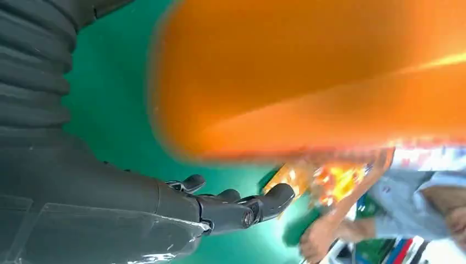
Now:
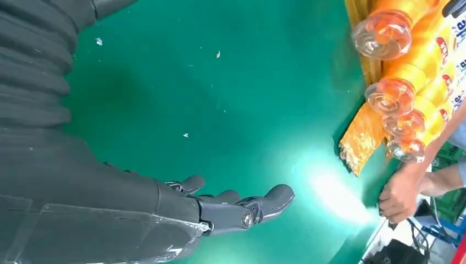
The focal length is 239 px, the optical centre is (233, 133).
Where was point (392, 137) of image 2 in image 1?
[312, 190]
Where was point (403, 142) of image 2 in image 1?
[320, 195]
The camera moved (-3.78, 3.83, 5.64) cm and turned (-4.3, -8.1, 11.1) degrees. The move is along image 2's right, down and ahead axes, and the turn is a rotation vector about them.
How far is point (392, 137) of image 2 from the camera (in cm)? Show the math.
In image 1: (312, 190)
Lens distortion: small
With the camera's turn undone = (312, 190) rotated by (4.3, 8.1, -11.1) degrees = (359, 154)
Parallax in x = 359 - 392 = -33 px
Pixels from centre = 359 - 233 = 126 px
Depth = (focal length · move right - pixels from centre · move ahead) / parallax = (239 · (-3.78) - 126 · 5.64) / (-33) = (-903.42 - 710.64) / (-33) = -1614.06 / (-33) = 48.9 cm
